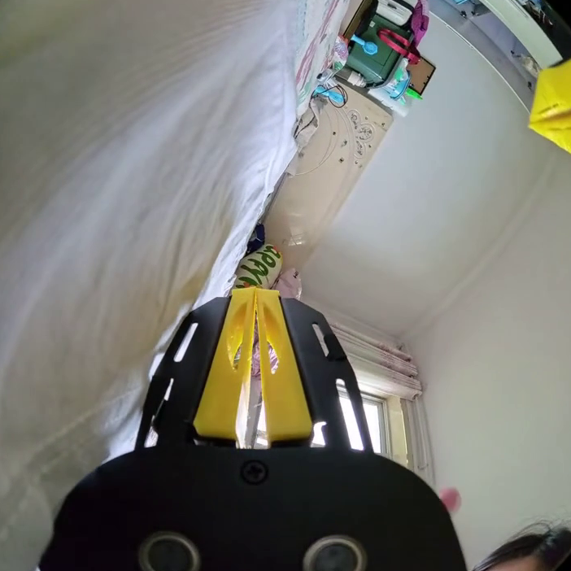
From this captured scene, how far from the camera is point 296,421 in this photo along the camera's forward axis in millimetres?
60

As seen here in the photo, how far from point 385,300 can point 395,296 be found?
0.453 ft

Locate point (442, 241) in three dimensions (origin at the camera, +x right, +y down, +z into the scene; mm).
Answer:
(1710, -487, 2171)

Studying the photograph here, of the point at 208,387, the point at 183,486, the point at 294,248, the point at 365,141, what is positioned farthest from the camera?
the point at 294,248

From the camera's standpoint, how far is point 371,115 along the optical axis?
4.834ft

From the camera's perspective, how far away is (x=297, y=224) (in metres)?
2.12

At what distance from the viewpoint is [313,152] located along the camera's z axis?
5.453 ft

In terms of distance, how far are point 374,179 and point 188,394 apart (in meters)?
2.21

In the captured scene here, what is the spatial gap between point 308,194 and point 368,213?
60.4 centimetres

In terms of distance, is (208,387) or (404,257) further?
(404,257)

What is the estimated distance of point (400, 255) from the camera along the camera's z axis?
2.31 m

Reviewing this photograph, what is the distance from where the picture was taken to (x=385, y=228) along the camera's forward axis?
214.5 centimetres

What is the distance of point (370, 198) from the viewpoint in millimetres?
1975

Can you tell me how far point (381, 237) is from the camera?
7.224 feet

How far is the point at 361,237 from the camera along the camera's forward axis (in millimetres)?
2218

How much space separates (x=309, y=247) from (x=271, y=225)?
456 millimetres

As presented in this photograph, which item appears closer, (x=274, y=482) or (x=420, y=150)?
(x=274, y=482)

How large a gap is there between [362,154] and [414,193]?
2.075ft

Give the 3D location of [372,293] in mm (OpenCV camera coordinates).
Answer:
(1033, 81, 2618)

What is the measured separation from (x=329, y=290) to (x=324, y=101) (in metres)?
1.89

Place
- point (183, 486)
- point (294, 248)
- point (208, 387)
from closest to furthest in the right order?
point (183, 486)
point (208, 387)
point (294, 248)

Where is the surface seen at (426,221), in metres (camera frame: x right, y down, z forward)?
(1.436, -0.645, 2.065)

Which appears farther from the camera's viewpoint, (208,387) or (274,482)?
(208,387)
